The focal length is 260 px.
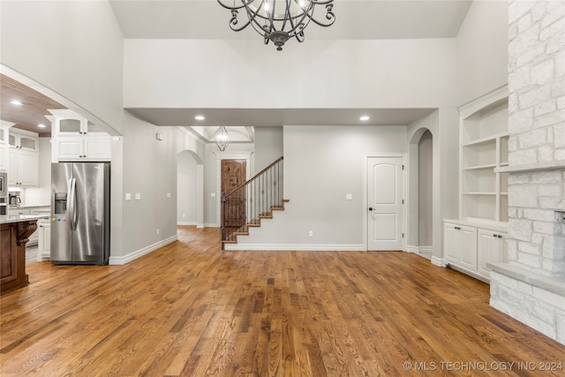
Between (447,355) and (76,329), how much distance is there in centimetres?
320

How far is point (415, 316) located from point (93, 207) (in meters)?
5.13

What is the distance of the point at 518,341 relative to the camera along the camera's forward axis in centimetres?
226

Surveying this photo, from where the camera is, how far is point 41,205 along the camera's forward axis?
21.6 ft

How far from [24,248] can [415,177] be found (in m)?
6.85

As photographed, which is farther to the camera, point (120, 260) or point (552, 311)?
point (120, 260)

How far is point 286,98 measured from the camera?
4652 mm

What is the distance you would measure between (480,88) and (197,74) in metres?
4.55

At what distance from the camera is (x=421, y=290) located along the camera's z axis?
346cm

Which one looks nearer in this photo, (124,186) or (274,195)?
(124,186)

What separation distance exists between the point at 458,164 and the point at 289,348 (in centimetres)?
419

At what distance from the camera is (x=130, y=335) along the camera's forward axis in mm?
2352

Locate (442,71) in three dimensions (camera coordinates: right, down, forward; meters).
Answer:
(2.80, -2.04, 4.62)

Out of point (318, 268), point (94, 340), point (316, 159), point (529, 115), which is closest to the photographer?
point (94, 340)

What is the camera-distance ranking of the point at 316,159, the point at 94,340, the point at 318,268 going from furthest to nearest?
the point at 316,159
the point at 318,268
the point at 94,340

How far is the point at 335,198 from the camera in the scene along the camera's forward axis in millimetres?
5766

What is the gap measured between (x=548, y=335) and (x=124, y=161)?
5954mm

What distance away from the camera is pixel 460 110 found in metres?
4.55

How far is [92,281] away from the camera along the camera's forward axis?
379cm

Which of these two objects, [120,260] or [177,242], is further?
[177,242]

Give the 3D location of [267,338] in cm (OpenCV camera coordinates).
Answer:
(-13, 130, 229)

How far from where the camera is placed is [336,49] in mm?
4617

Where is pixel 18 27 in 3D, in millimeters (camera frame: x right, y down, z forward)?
(-2732, -1666, 2744)
